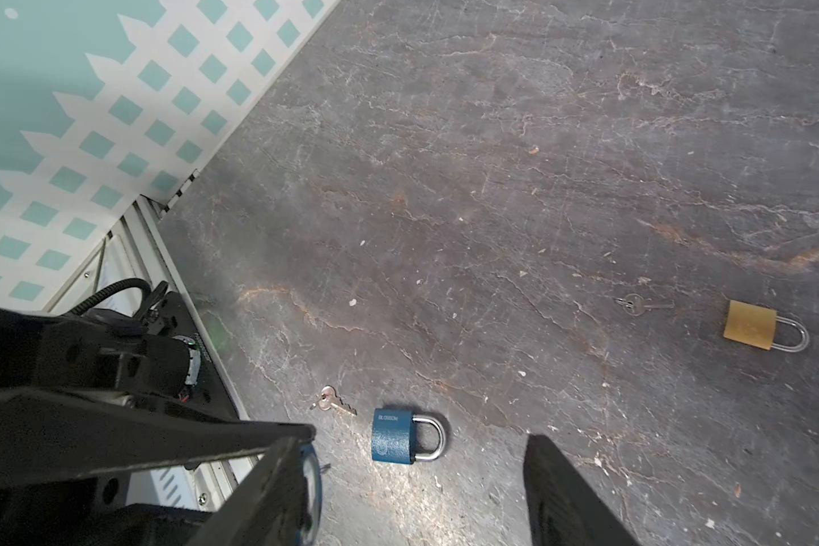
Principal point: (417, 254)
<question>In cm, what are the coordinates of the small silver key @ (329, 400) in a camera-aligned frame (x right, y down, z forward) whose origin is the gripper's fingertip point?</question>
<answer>(-7.7, 8.3, 26.1)</answer>
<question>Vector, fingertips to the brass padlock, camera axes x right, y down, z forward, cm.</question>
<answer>(21.9, -0.5, 15.0)</answer>
